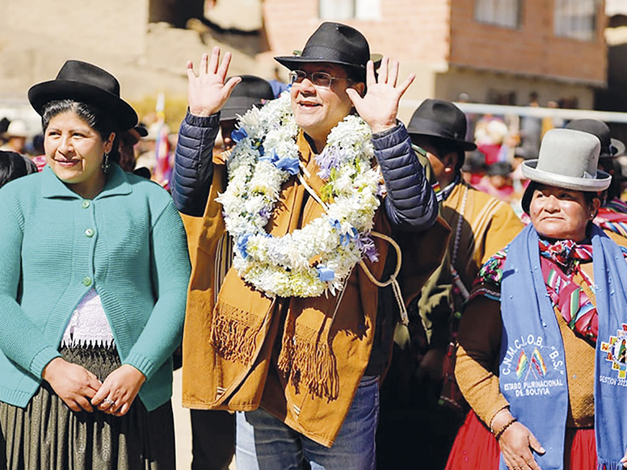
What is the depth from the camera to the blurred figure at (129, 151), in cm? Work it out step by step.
Edge pixels: (139, 123), (144, 177)
True size parallel to the image plane ≈ 25.0 cm
Size in pixels = sqrt((144 - 139)^2 + (177 - 123)^2) = 54 px
Focal length ≈ 1010 px
Depth = focal length * true size / size in pixels = 1010 * 25.0 / 54 = 467.6 cm
